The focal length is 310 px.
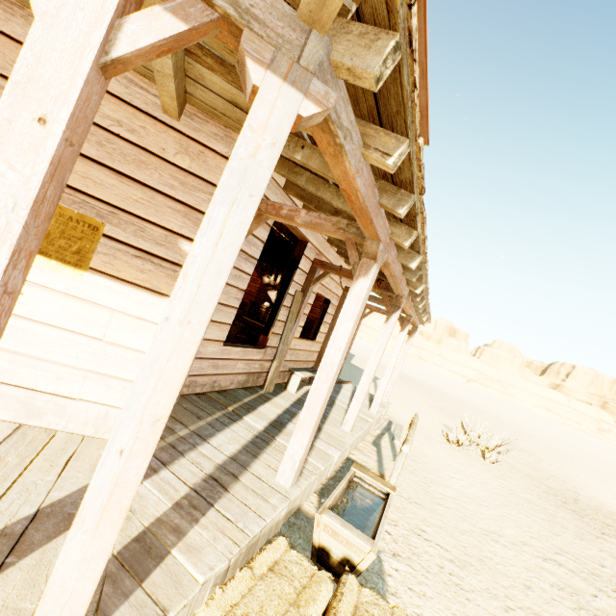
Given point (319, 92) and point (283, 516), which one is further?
point (283, 516)

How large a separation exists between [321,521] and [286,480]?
19.6 inches

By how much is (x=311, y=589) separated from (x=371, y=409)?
5912 mm

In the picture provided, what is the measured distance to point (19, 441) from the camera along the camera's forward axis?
2314 millimetres

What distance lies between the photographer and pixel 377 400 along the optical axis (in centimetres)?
770

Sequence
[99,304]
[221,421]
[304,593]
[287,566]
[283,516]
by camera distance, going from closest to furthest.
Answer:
[304,593] → [287,566] → [99,304] → [283,516] → [221,421]

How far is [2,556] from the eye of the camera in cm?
154

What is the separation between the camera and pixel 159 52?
1181mm

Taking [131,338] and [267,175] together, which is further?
[131,338]

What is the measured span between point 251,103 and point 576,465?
75.2 feet

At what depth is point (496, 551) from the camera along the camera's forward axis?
4371mm

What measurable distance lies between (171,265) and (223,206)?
1.72 m

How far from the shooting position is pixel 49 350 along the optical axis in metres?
2.49

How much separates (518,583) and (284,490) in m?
3.38

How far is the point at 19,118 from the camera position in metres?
0.99

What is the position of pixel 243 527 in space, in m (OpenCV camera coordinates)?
(-0.50, 1.68, 2.35)

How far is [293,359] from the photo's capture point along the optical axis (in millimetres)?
7156

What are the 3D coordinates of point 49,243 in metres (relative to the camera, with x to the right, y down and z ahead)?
(-2.01, -0.51, 2.40)

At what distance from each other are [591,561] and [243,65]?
27.8 ft

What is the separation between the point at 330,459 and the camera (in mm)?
4129

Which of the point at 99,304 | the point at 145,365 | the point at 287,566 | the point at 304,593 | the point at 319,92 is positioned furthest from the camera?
the point at 99,304

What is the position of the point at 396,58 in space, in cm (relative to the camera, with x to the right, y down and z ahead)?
(37, -105, 130)

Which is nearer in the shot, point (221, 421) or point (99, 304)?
point (99, 304)
